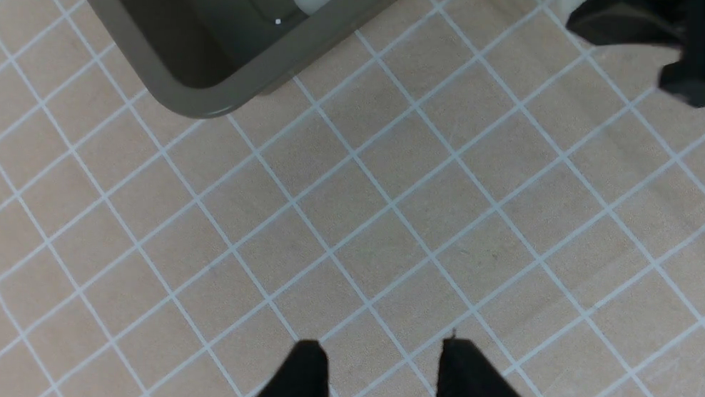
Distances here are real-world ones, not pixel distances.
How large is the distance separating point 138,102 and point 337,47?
0.134 m

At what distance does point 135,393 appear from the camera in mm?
400

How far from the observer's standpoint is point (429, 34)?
398 mm

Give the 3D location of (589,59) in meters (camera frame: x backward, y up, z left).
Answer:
(-0.379, 0.081, -0.139)

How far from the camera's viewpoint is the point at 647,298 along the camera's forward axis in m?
0.357

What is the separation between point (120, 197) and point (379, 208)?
168 millimetres

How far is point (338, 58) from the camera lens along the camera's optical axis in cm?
40.6

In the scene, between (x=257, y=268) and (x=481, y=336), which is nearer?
(x=481, y=336)

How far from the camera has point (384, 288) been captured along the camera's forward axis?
1.255ft

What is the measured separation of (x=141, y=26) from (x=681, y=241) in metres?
0.313

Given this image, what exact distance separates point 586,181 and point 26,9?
0.382 m

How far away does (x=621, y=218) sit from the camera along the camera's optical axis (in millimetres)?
365

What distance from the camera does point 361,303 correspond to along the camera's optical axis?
0.384m

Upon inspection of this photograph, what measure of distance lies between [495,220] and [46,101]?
30.3cm

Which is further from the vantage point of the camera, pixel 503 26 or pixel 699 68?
pixel 503 26

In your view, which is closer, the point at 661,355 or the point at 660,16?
the point at 660,16

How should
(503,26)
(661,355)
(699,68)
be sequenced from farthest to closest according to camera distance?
1. (503,26)
2. (661,355)
3. (699,68)

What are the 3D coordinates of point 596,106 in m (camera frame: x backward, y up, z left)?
(-0.375, 0.054, -0.142)

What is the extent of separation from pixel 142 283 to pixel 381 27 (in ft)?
0.720

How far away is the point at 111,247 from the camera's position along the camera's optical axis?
1.364ft

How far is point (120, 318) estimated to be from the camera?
40.8 cm

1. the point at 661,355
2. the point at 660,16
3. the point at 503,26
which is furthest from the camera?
the point at 503,26

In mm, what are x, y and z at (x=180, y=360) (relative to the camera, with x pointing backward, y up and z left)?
(-398, -100, 106)
